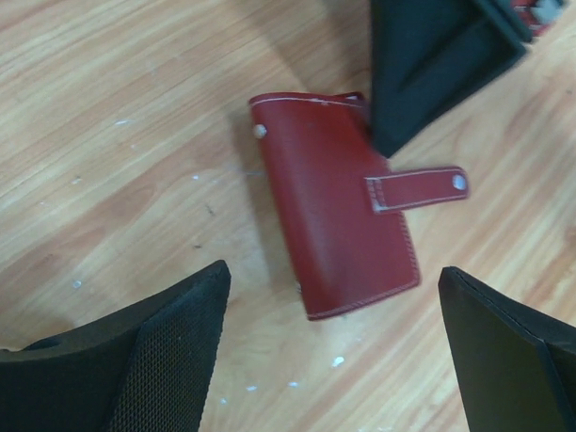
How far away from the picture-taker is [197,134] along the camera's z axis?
20.5 centimetres

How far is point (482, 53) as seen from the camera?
16.5 cm

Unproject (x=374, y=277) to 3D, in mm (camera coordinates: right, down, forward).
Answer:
(42, 29, 192)

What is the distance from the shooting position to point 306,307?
18.2 centimetres

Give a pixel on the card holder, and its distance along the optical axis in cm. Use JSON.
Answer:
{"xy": [329, 202], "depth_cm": 18.9}

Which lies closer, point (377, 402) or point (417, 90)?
point (417, 90)

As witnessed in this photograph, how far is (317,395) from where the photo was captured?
0.210 m

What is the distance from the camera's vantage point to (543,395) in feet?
0.224

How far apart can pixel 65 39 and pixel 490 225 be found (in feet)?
0.820

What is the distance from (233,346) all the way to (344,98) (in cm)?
13.8

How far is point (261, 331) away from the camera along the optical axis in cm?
20.6

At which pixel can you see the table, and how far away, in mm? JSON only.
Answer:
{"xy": [72, 132], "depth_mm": 191}

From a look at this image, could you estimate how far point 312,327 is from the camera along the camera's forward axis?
0.212 meters

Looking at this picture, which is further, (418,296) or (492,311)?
(418,296)

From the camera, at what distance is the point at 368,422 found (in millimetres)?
216

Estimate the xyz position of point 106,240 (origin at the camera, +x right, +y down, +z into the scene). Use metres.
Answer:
(-0.080, 0.011, 0.191)

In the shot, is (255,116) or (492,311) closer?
(492,311)

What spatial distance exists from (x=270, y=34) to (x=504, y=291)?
21.0 cm

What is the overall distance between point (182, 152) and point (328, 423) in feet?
0.515
